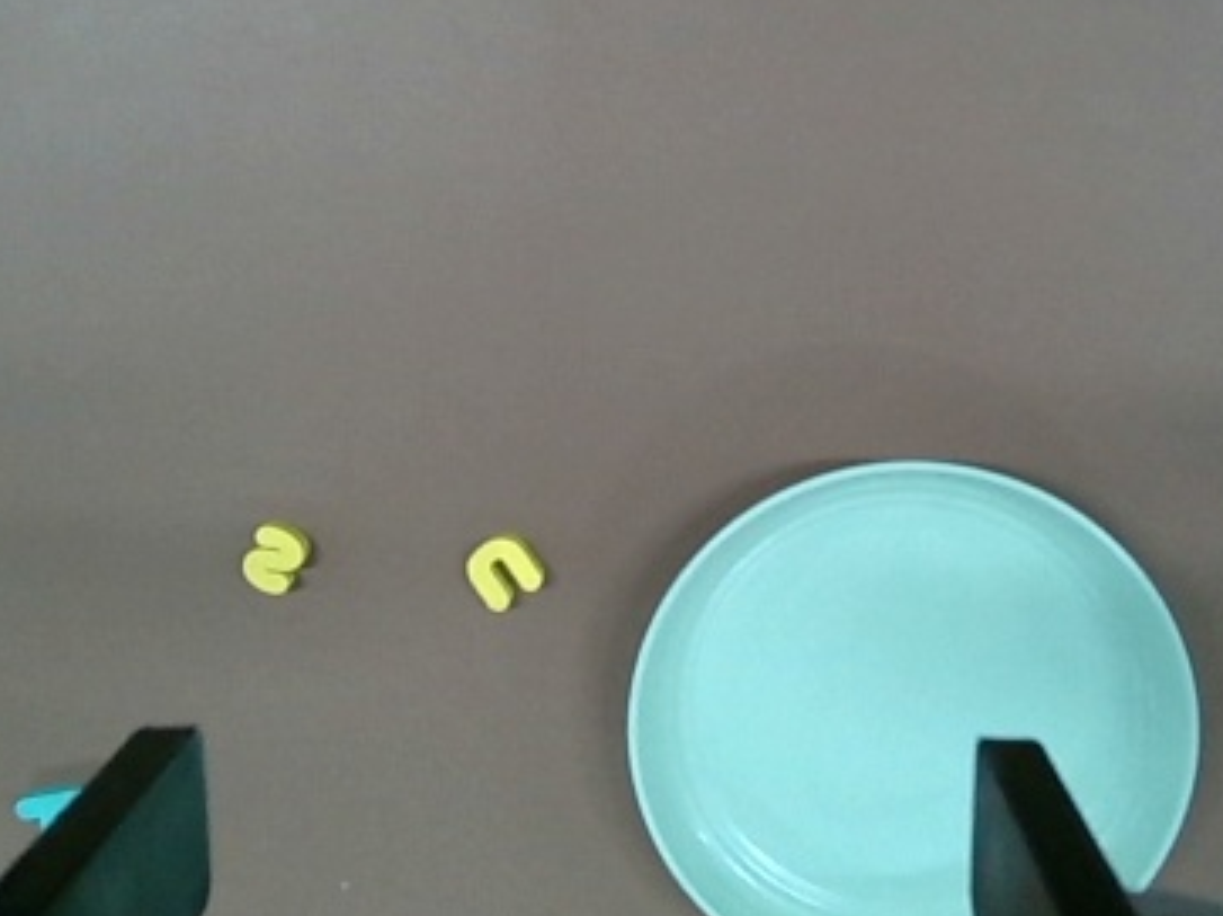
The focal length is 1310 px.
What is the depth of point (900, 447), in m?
0.47
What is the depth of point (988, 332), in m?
0.46
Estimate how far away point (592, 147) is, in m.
0.46
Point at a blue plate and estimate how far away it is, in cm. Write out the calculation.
Pixel: (893, 613)
Opposite edges: (675, 876), (1141, 569)
Size in the image = √((1141 − 675)² + (876 − 569)²) = 558 px
Actual size ≈ 19.8 cm
Depth = focal length × actual size ÷ size in the image = 1310 × 19.8 ÷ 558 = 46.5 cm
